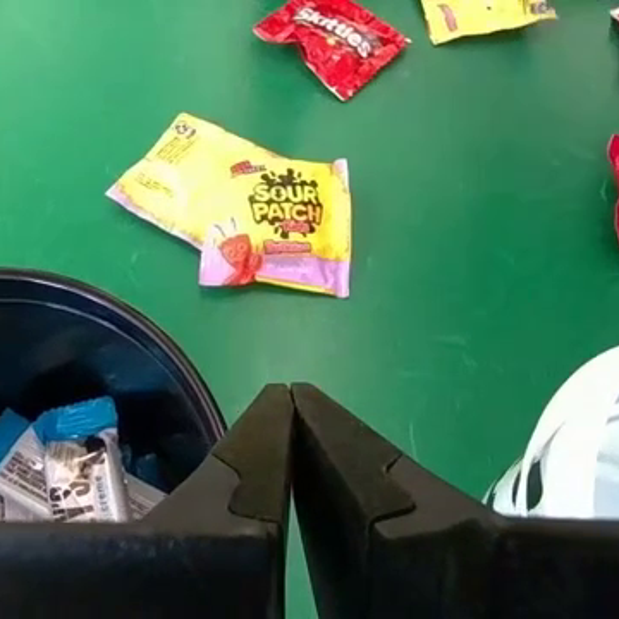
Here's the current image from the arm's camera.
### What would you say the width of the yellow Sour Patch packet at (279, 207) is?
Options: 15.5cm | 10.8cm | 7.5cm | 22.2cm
7.5cm

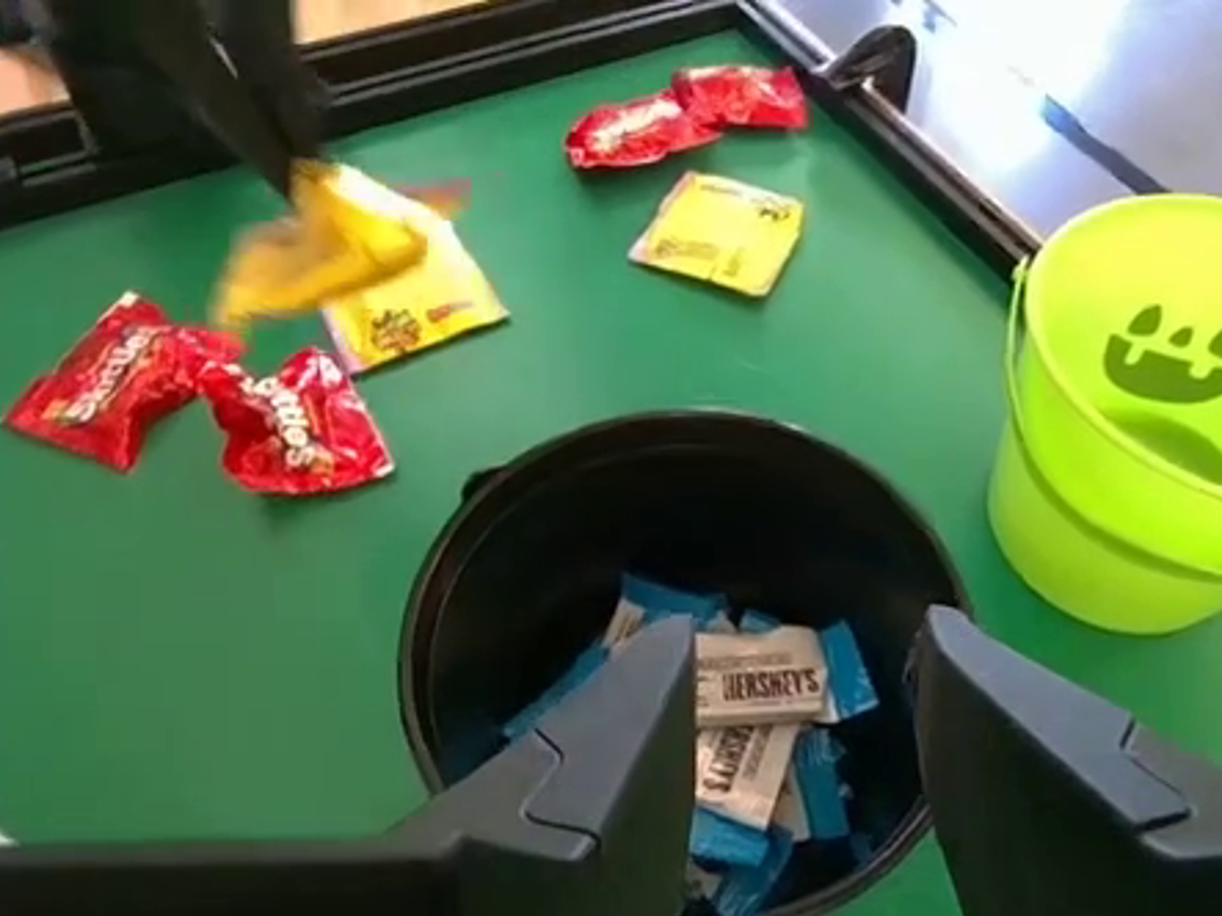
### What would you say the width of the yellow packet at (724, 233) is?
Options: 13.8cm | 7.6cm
7.6cm

